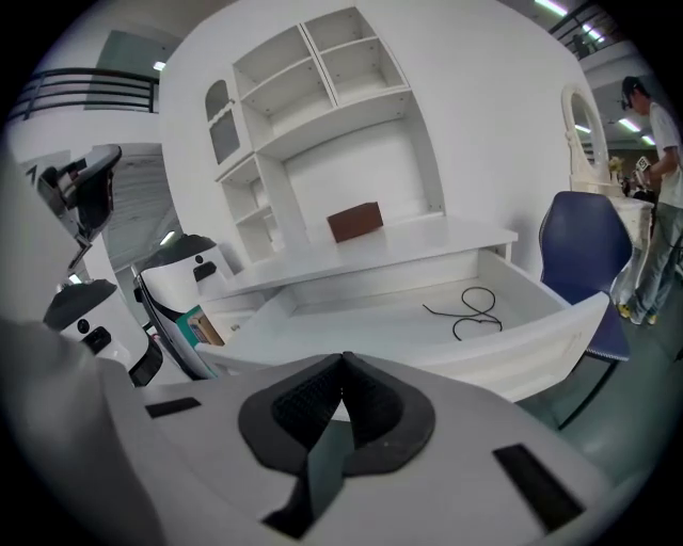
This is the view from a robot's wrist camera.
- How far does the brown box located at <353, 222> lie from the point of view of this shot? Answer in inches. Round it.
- roughly 23 inches
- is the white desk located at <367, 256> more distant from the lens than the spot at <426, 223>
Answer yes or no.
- no
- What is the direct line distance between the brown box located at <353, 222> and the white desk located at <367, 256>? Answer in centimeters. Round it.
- roughly 30 centimeters
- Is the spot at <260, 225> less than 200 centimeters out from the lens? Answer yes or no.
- yes
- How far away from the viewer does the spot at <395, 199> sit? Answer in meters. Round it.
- roughly 0.76 meters
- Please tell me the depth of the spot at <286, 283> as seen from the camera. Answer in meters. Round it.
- roughly 0.35 meters
